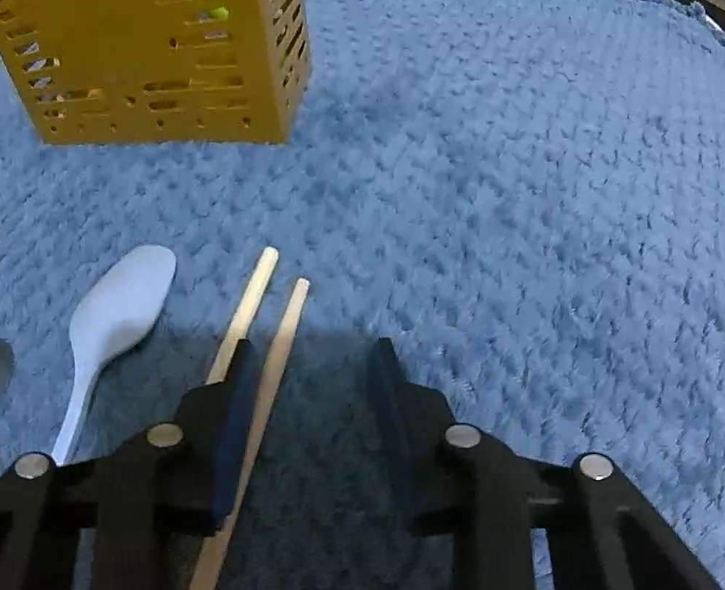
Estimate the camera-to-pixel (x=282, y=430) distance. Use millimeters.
Roughly 122 millimeters

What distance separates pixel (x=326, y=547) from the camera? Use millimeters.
Roughly 105 millimeters

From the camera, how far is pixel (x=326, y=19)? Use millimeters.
Roughly 270 millimeters

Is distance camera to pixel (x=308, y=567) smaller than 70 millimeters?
Nope

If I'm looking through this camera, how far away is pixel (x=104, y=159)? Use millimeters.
Roughly 190 millimeters

